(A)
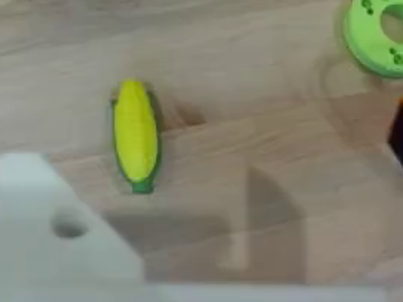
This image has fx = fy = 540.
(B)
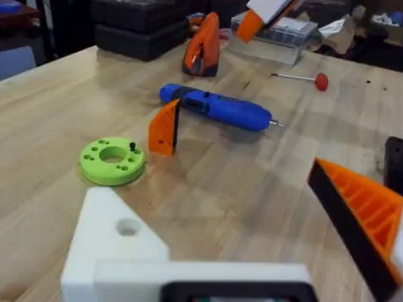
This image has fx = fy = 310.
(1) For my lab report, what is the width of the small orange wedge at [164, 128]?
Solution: 4.2 cm
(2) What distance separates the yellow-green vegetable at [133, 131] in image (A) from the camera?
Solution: 42.0 cm
